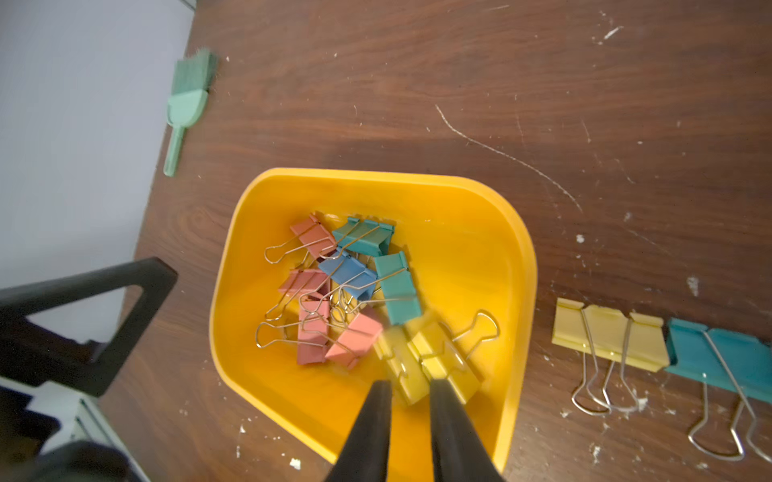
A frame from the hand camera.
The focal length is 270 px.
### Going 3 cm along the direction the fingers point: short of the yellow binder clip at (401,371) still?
yes

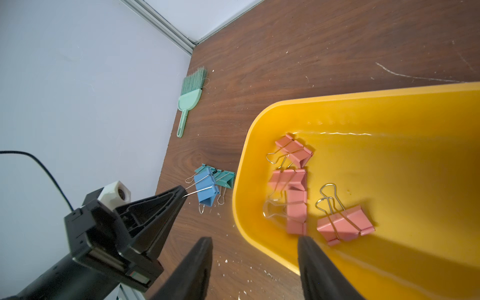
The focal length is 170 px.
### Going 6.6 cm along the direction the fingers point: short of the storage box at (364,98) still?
yes

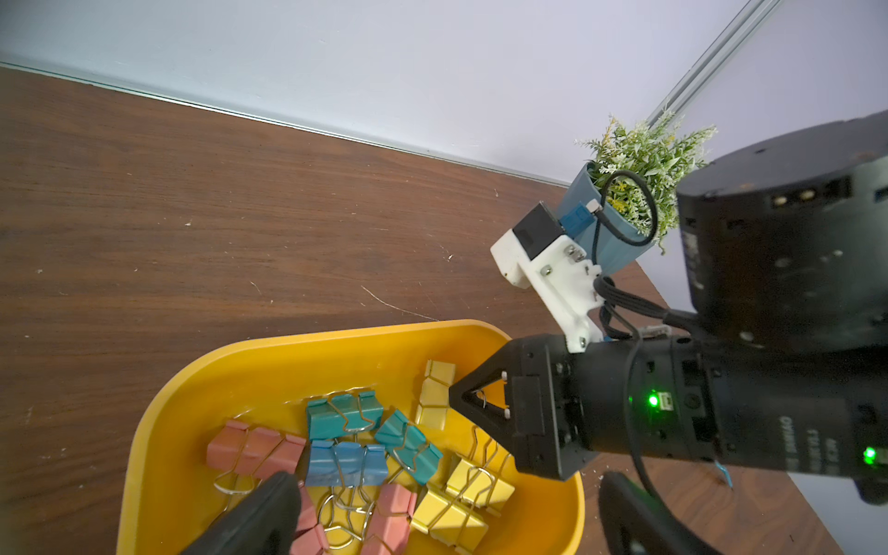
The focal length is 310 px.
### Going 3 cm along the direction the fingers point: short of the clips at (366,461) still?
yes

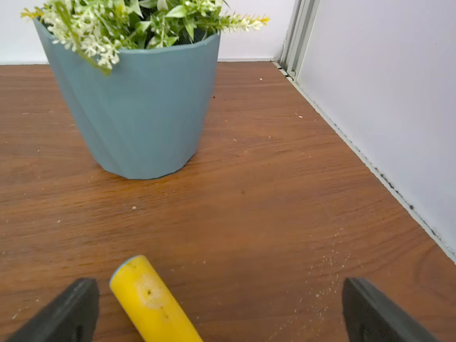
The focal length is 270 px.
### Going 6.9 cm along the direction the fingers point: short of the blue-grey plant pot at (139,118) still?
yes

